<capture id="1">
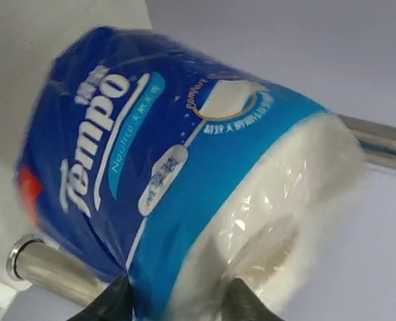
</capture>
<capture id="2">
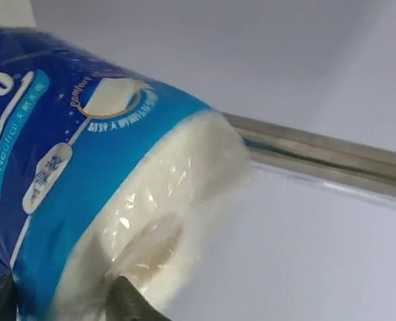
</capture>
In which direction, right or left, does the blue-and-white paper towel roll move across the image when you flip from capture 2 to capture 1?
Right.
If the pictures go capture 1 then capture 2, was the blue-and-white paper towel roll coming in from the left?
No.
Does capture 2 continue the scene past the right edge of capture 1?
Yes.
